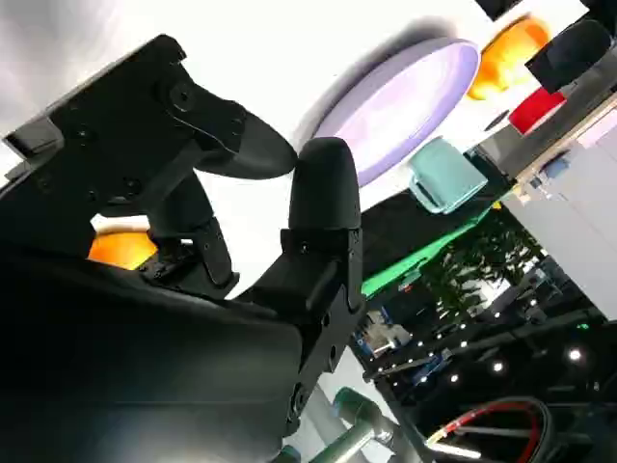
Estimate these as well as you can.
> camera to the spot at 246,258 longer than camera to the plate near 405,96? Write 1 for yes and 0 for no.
1
